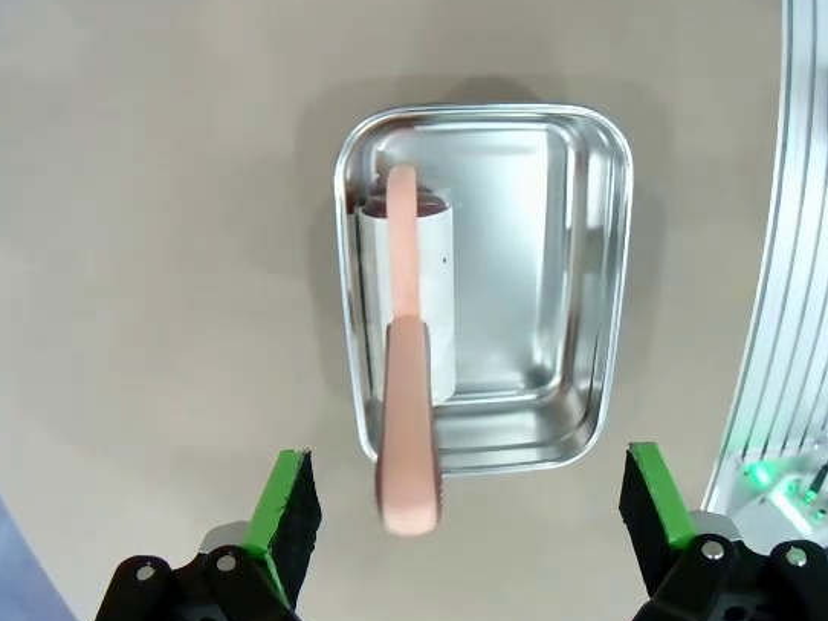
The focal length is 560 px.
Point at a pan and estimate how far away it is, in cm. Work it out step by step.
Location: (601, 283)
Endpoints: (341, 289), (622, 289)
Apparent span = 622 - 341 = 281 px
Physical span ≈ 12.9 cm
Distance from the camera = focal length * physical span / apparent span = 560 * 12.9 / 281 = 25.7 cm
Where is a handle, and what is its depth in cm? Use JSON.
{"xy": [405, 421], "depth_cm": 16.7}
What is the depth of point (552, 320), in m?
0.316
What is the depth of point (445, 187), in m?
0.281
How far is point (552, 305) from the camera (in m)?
0.313
